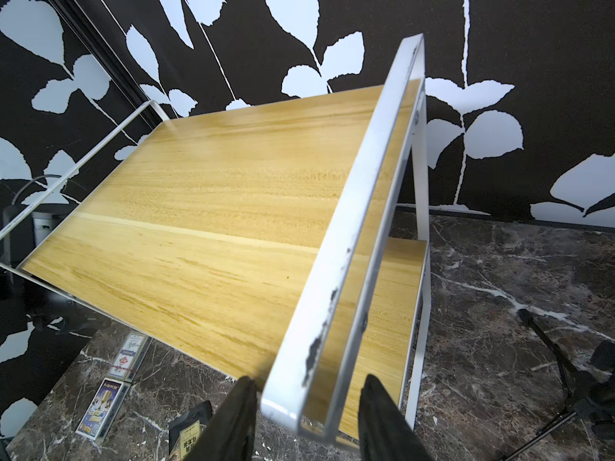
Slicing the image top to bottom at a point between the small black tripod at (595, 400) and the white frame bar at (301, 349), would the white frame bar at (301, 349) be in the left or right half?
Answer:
left
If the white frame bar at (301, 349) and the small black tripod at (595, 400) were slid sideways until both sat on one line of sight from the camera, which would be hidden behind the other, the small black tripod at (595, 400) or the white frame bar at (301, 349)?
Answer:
the small black tripod
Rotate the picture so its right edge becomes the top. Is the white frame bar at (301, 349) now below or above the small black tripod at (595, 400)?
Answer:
below
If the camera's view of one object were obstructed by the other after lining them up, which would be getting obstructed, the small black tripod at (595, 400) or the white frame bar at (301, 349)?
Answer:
the small black tripod
